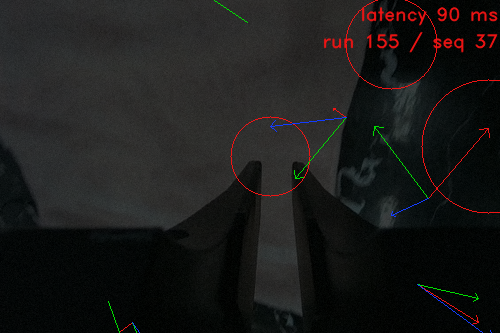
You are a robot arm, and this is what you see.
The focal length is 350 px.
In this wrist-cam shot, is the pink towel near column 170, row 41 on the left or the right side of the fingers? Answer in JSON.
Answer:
{"result": "left"}
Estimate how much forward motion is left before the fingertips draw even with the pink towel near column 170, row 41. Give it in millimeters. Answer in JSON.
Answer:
{"result_mm": 92}
